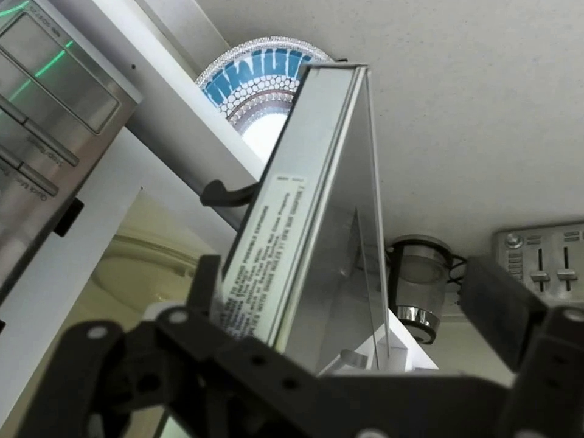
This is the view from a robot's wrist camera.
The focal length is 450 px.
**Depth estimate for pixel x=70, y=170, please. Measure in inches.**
9.4

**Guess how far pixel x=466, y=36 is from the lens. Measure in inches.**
29.4

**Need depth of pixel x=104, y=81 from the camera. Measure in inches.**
10.4

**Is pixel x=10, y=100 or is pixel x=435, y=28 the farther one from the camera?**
pixel x=435, y=28

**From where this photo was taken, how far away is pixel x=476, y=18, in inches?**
28.4

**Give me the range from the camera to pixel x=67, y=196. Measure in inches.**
9.3

